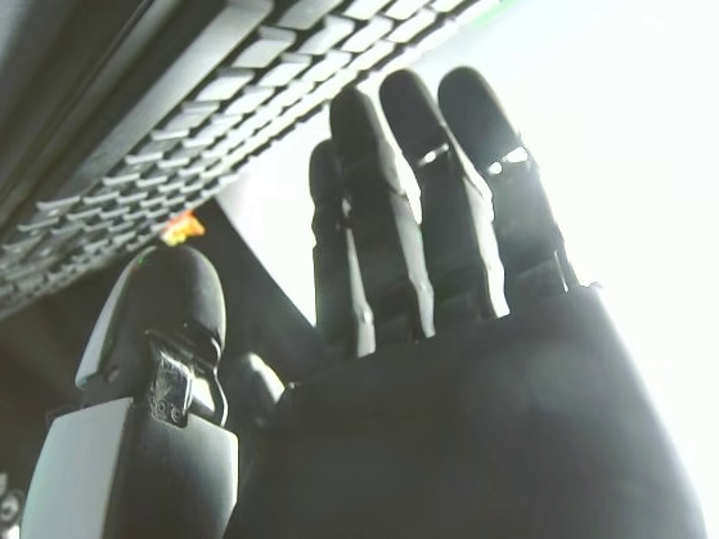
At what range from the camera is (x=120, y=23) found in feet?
0.315

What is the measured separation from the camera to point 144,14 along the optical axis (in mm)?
94

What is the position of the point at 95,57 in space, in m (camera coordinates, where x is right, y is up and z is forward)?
(-0.063, 0.051, 0.103)

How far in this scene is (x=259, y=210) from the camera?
1.657ft

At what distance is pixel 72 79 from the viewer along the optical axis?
10.9 centimetres

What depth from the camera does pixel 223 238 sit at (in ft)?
1.771

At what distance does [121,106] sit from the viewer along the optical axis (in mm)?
121

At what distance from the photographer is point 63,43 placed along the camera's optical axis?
104 mm

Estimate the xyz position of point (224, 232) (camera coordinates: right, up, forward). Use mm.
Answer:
(-168, 46, 534)

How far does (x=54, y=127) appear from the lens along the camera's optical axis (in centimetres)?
12.3

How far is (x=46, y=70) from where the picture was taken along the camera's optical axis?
111mm
